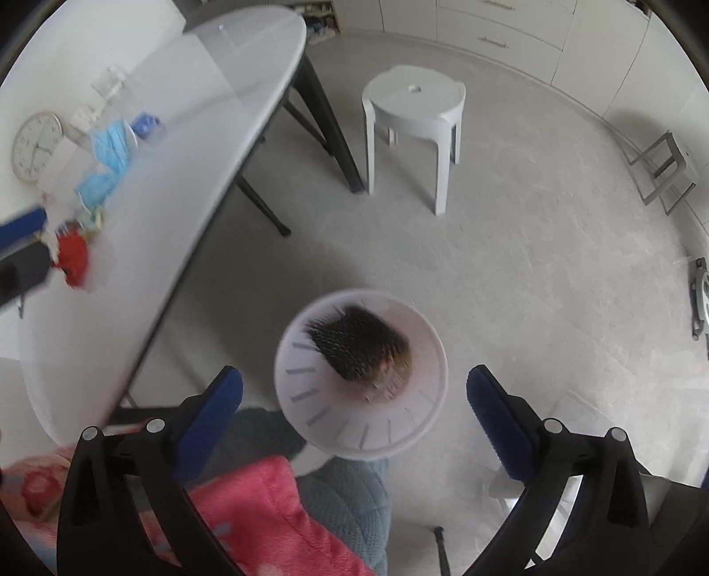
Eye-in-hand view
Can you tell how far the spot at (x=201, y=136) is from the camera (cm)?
Around 23.5 centimeters.
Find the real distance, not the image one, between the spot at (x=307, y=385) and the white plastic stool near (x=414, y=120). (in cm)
Best guess: 64.7 centimeters.
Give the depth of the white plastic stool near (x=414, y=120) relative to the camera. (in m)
Maybe 0.572 meters.
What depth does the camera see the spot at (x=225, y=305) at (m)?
1.023 meters.
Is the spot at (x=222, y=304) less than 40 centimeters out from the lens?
Nope
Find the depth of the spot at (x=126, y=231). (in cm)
It's 22.9 centimeters away.
